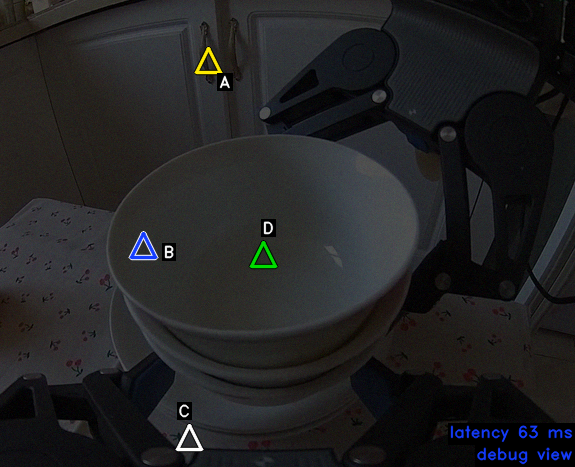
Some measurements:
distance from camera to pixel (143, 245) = 126 millimeters
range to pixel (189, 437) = 182 millimeters
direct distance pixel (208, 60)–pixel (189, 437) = 729 millimeters
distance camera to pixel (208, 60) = 697 millimeters
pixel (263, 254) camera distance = 157 millimeters
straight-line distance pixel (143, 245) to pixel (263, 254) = 54 millimeters
